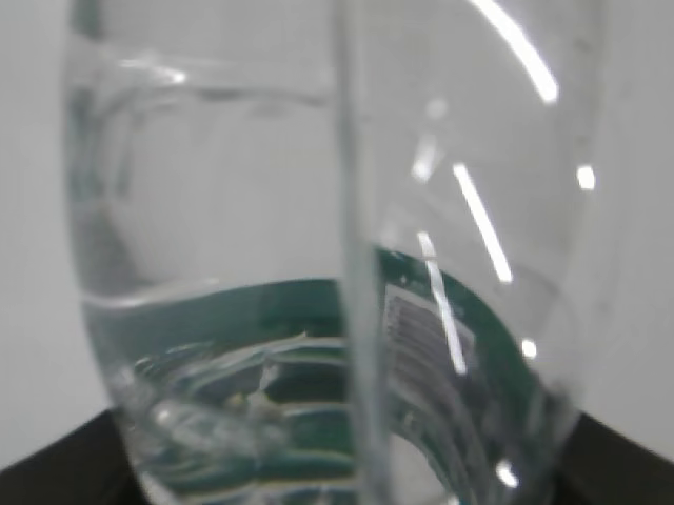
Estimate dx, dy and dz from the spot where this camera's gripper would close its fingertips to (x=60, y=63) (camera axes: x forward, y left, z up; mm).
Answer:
(183, 162, 125)

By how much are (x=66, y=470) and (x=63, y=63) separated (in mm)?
297

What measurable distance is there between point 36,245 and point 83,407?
0.104m

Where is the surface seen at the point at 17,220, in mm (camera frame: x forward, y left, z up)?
(264, 163, 7)

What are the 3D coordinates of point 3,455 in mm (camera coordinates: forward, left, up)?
(244, 158, -104)

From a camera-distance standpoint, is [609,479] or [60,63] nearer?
[609,479]

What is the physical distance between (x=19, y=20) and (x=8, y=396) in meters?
0.192

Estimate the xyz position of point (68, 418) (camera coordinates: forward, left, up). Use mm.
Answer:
(298, 155, -105)

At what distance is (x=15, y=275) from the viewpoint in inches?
10.23

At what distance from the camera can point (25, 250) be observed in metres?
0.269

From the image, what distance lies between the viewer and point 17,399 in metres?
0.257

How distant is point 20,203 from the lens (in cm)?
26.7

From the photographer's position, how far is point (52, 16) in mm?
301

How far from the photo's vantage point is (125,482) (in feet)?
0.206

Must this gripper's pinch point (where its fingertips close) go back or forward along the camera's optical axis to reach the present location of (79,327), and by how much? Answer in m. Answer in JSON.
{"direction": "forward", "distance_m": 0.192}

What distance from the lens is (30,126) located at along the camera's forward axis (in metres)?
0.278

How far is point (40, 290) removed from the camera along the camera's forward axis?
27.9 cm

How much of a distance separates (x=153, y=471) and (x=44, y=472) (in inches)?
0.52

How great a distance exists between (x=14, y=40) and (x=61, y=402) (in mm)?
197

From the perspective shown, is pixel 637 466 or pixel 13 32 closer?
pixel 637 466

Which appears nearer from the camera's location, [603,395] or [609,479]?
[609,479]

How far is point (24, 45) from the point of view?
27.7 cm

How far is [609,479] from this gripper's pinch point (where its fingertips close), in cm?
6.8

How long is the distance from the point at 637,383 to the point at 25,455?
32.0 centimetres

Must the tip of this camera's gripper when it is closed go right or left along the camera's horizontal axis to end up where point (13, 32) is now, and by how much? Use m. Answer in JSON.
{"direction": "left", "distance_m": 0.167}
